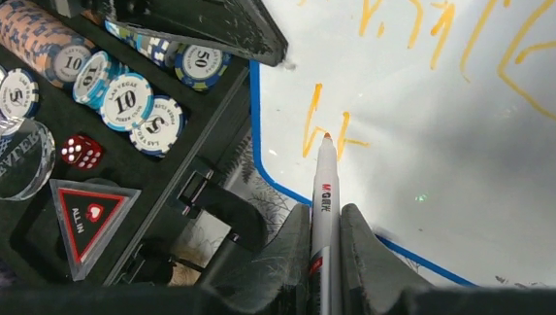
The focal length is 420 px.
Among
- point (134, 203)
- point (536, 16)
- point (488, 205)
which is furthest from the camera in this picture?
point (134, 203)

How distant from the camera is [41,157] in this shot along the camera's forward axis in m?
0.299

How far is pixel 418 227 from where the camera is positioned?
0.217 m

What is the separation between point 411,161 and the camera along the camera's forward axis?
192mm

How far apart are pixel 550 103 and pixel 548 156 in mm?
23

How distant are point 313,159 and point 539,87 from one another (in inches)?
4.87

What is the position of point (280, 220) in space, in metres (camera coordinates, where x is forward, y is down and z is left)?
(0.295, 0.044, -0.003)

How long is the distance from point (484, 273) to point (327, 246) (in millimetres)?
131

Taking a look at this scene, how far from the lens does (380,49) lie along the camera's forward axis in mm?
168

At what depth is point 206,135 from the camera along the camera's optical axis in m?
0.269

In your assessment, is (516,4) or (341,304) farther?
(516,4)

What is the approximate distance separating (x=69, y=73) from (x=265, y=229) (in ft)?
0.587

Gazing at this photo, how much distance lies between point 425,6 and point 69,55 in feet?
0.847

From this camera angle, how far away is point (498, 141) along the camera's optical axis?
0.522 feet

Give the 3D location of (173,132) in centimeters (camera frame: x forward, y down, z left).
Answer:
(27.9, -1.6, 6.6)

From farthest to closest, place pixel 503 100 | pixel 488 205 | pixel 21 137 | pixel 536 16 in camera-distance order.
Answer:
pixel 21 137, pixel 488 205, pixel 503 100, pixel 536 16

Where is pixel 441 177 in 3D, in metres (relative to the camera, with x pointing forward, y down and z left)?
(0.187, 0.009, -0.076)

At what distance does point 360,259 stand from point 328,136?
12.7 cm

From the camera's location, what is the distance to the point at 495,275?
20.3cm

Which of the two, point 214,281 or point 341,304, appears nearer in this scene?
point 341,304

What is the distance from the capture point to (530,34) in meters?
0.130

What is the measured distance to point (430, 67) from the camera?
15.9 centimetres

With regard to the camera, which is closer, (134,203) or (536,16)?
(536,16)
